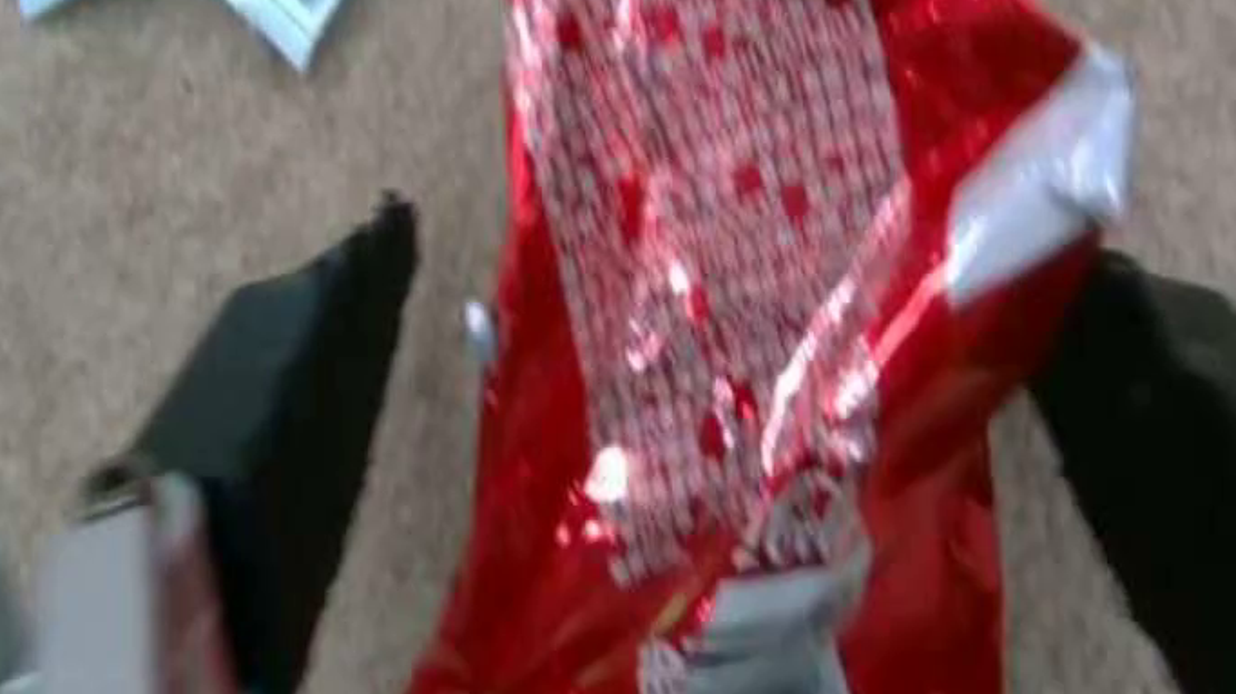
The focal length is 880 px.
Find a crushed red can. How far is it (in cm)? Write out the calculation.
Position in the image: (820, 162)
Endpoints: (511, 204), (1083, 266)
Apparent span = sqrt((1083 - 511)^2 + (266 - 204)^2) = 575 px
Physical span ≈ 5.0 cm
Distance from the camera = focal length * physical span / apparent span = 880 * 5.0 / 575 = 7.7 cm
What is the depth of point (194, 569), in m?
0.076
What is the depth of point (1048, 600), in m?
0.117
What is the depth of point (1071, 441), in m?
0.110
